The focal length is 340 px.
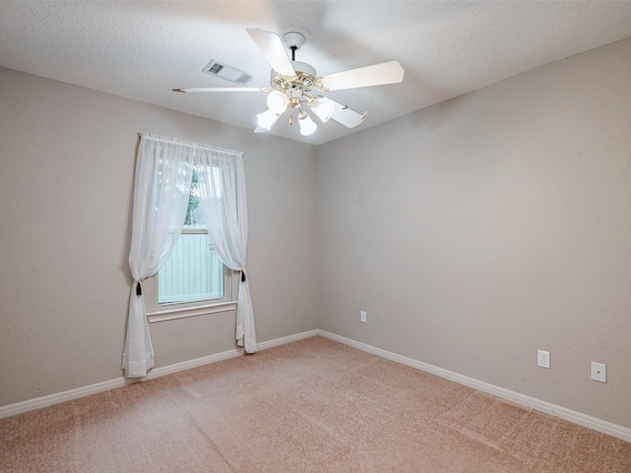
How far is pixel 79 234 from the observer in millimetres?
2783

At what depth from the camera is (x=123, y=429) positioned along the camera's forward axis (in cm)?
229

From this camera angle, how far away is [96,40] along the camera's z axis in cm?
218

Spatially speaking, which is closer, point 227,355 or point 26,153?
point 26,153

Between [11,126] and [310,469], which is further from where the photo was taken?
[11,126]

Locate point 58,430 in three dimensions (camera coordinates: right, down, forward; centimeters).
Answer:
(-172, 130, 229)

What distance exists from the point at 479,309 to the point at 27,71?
4.00 m

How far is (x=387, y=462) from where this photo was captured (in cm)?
191

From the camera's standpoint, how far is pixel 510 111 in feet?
8.60

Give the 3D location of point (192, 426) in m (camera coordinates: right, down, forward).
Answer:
(-0.83, 1.30, 2.30)

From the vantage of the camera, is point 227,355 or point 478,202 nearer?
point 478,202

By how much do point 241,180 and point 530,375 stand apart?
317 cm

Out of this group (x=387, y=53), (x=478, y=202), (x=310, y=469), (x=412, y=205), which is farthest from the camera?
(x=412, y=205)

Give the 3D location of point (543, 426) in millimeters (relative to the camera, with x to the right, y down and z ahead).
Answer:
(1533, 1278, 2220)

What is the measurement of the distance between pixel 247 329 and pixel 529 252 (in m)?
2.77

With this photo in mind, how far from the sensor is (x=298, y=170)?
4.28 m

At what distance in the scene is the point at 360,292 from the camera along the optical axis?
388 cm

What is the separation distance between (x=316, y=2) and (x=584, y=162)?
203cm

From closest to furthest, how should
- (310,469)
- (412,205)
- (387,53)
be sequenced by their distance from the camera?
1. (310,469)
2. (387,53)
3. (412,205)

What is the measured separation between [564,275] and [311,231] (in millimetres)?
2789

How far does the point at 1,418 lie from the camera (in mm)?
2432

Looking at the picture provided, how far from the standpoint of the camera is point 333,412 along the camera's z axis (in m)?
2.47

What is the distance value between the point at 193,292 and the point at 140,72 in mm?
2031
